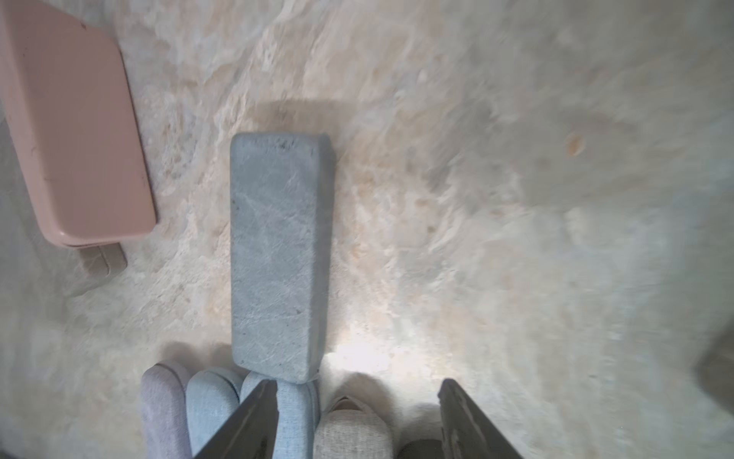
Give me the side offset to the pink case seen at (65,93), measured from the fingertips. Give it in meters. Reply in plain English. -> Roughly 0.226 m to the left for the pink case seen at (65,93).
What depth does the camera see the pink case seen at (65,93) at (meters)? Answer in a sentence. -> I'd estimate 0.197 m.
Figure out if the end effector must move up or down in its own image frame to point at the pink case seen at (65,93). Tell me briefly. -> In the picture, up.
